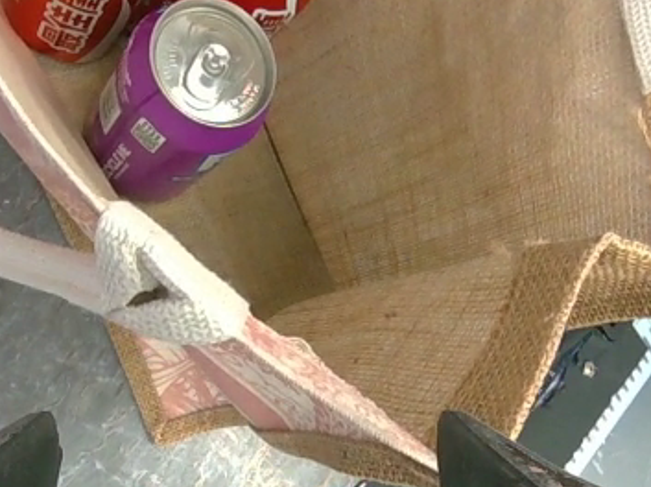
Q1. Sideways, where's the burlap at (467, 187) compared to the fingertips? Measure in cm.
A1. Right: 9.7 centimetres

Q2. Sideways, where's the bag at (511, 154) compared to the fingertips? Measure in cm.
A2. Right: 10.5 centimetres

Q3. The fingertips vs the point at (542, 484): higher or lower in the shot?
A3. Higher

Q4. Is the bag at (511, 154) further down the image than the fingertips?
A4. No

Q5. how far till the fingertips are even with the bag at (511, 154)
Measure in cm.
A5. 15.3 centimetres

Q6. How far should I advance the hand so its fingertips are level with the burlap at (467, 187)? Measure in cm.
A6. 16.7 centimetres

